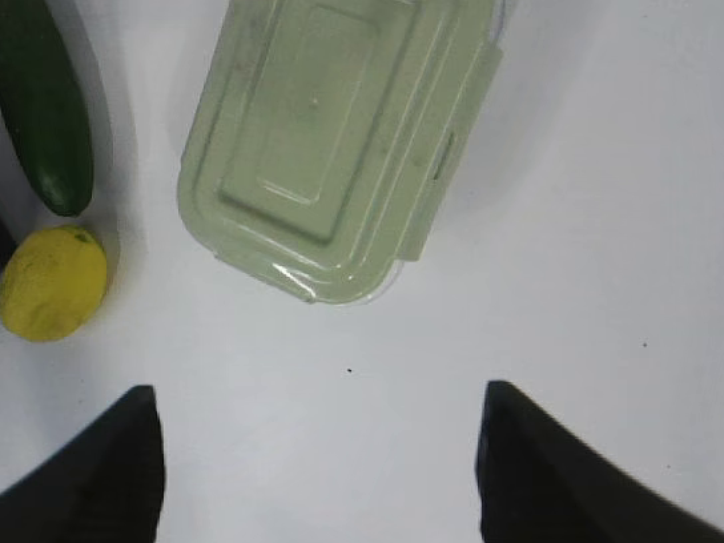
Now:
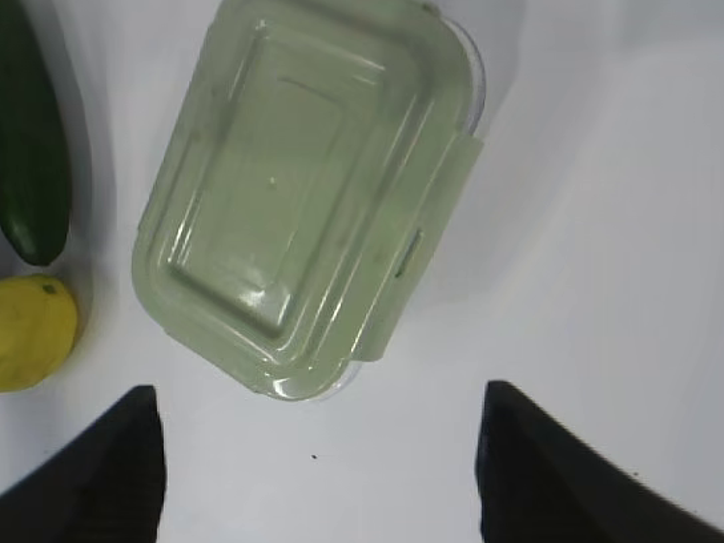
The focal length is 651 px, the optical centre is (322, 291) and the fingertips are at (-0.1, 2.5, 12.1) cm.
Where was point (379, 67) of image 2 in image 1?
out of view
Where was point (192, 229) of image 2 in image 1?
[238, 152]
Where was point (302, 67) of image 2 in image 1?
out of view
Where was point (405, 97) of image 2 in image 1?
[436, 10]
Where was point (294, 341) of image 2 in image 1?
[342, 248]
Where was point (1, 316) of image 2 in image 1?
[38, 264]
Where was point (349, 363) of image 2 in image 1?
[393, 263]
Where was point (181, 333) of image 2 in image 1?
[229, 254]
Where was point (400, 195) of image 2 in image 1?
[436, 101]
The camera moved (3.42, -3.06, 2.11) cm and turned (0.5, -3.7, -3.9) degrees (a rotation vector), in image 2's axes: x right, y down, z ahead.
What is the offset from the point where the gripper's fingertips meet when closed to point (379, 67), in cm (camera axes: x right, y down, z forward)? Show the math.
Same point in image 1: out of view, so can't triangulate
Depth ≈ 20.3 cm
Right of the camera = (x - centre x) * depth / focal length = (379 - 322) * 20.3 / 651 = 1.8 cm
Down from the camera = (y - centre y) * depth / focal length = (67 - 291) * 20.3 / 651 = -7.0 cm
From the fingertips = (right, down, depth) - fingertips = (1.8, -7.0, 20.3) - (-0.1, 2.5, 12.1) = (1.9, -9.5, 8.2) cm
Between the fingers? no
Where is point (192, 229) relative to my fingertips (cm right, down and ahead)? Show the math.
Same point in image 1: (238, 152)
Lens distortion: small
Corrected for the turn = (238, 152) rotated by (-0.5, 3.7, 3.9) degrees = (290, 155)
Shift in x = 290 - 192 = 98 px
Pixels from centre = 290 - 322 = -32 px
Depth = (focal length * move right - pixels from centre * move ahead) / shift = (651 * 3.42 - (-32) * 2.11) / 98 = (2226.42 - (-67.52)) / 98 = 2293.94 / 98 = 23.4 cm
Right of the camera = (x - centre x) * depth / focal length = (192 - 322) * 23.4 / 651 = -4.7 cm
Down from the camera = (y - centre y) * depth / focal length = (229 - 291) * 23.4 / 651 = -2.2 cm
From the fingertips = (right, down, depth) - fingertips = (-4.7, -2.2, 23.4) - (-0.1, 2.5, 12.1) = (-4.6, -4.7, 11.3) cm
Between the fingers? no
